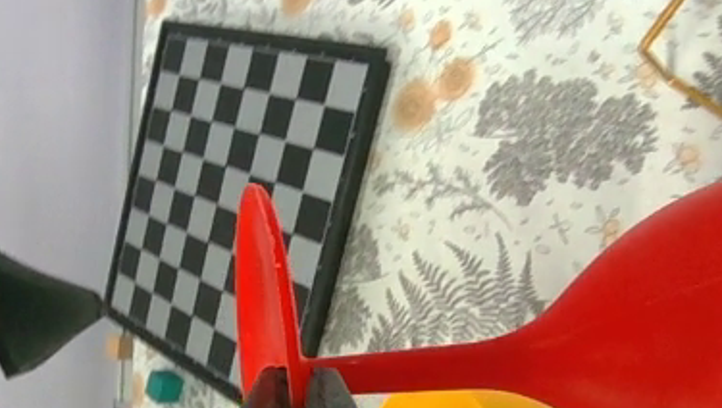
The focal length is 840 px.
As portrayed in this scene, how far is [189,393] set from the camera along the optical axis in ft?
2.59

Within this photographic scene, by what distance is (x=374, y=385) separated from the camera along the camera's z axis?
157 mm

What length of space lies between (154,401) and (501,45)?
19.36 inches

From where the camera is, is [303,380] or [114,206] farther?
[114,206]

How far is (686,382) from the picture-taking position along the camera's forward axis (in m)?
0.15

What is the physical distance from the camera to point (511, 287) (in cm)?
56.5

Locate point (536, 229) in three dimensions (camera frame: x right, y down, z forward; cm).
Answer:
(11.4, 1.8, 55.8)

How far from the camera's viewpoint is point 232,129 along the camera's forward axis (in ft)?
2.48

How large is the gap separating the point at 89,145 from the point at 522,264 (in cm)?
59.7

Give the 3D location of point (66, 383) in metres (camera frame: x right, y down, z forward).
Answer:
(-0.335, 0.204, 0.911)

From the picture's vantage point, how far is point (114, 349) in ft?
2.93

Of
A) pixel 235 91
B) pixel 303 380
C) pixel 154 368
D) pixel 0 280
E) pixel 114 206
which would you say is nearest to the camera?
pixel 303 380

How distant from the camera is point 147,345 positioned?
2.669ft

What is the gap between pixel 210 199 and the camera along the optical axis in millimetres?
767

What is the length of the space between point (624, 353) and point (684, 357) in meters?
0.01

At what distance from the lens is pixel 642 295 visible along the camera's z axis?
0.16m

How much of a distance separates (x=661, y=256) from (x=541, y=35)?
1.427 ft

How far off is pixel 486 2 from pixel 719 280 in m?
0.48

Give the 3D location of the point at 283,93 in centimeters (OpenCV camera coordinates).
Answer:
(-6.7, -9.2, 71.4)

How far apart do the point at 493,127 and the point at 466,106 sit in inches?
1.16

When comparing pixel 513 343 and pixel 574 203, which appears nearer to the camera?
pixel 513 343

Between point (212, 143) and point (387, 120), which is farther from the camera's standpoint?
point (212, 143)

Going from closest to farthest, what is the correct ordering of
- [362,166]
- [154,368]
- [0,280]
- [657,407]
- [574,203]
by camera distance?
[657,407] < [0,280] < [574,203] < [362,166] < [154,368]
